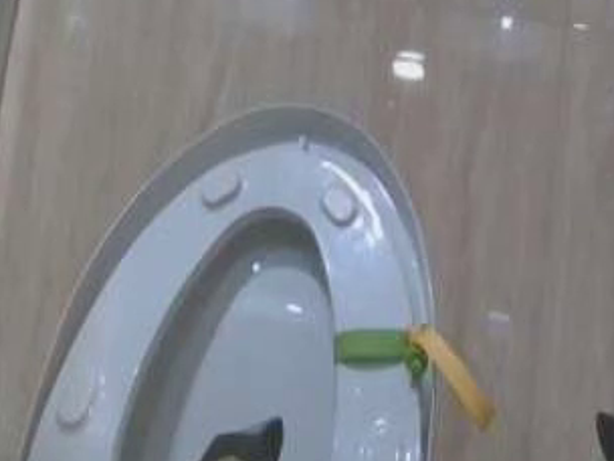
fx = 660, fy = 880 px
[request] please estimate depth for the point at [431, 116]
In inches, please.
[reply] Around 36.3 in.
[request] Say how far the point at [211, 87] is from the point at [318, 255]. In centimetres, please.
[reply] Just about 43.3 cm.
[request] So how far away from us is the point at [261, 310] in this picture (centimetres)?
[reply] 70.1 cm, roughly.
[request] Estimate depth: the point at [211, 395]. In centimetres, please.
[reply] 69.2 cm or so.
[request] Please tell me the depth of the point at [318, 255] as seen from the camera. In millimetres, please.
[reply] 692 mm or so.
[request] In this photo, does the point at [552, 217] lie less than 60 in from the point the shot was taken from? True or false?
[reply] True.
